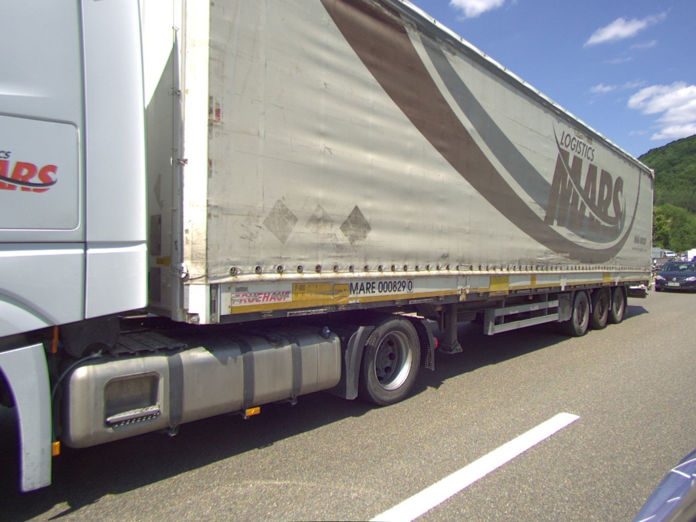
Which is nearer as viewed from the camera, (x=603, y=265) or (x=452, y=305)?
(x=452, y=305)

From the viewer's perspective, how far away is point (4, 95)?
2.25m

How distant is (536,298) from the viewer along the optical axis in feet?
26.3

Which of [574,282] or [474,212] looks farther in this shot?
[574,282]

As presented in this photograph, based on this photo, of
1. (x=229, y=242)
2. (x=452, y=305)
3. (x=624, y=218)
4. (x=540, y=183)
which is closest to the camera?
(x=229, y=242)

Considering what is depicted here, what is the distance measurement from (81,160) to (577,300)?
8.34m

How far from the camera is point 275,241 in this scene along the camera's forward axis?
3376mm

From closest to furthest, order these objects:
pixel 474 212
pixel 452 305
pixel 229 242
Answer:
pixel 229 242
pixel 474 212
pixel 452 305

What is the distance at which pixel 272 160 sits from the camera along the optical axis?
335cm

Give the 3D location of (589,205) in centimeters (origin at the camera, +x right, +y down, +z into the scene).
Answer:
(463, -104, 840)

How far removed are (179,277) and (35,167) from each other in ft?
4.34

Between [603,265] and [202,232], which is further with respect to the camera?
[603,265]

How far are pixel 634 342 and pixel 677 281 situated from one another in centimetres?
1620

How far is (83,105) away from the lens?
98.9 inches

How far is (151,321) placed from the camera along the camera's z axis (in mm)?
4374

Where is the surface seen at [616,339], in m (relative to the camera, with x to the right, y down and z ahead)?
(4.89, 1.38, 8.02)

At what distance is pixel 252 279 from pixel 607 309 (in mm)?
9196

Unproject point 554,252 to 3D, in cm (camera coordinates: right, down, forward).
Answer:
(342, -13, 724)

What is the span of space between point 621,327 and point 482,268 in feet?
19.1

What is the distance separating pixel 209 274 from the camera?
3100mm

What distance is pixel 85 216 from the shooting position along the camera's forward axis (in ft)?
8.30

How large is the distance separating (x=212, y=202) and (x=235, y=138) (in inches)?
18.7

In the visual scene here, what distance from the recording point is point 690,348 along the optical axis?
24.0 ft
